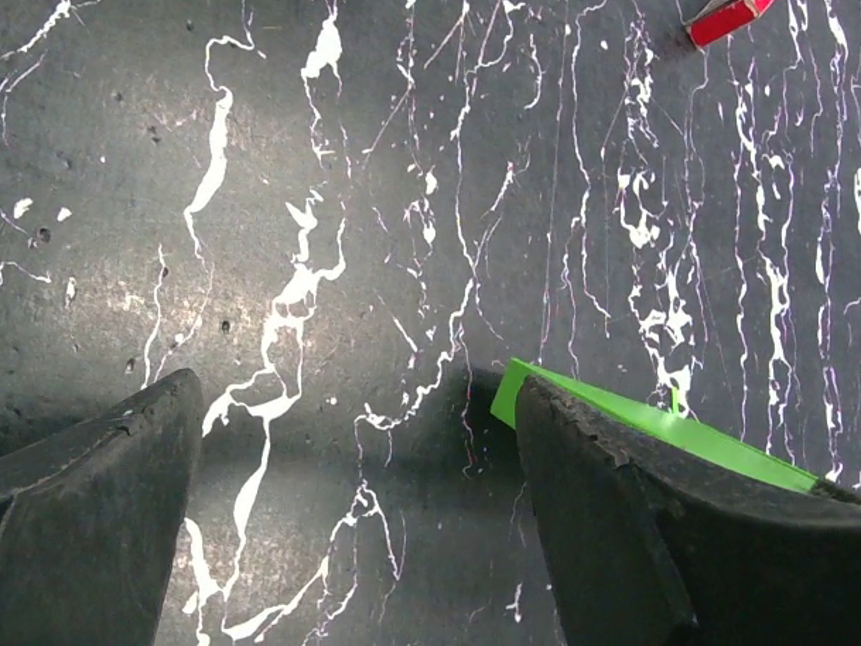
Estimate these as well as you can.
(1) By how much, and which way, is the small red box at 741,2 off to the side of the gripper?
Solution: Right by 20.8 cm
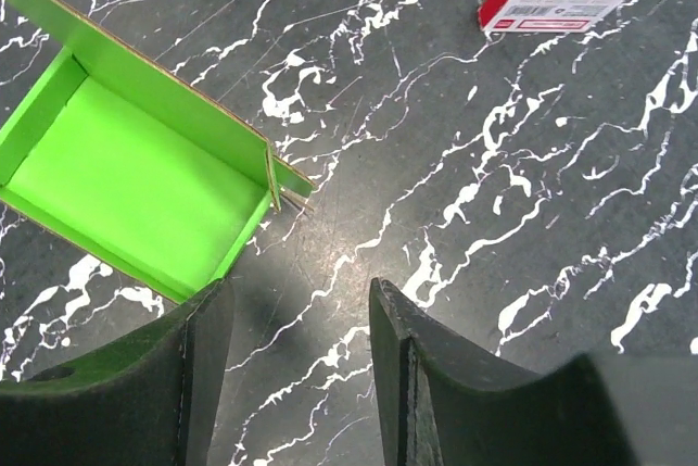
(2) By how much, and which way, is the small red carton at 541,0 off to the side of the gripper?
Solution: Right by 13.0 cm
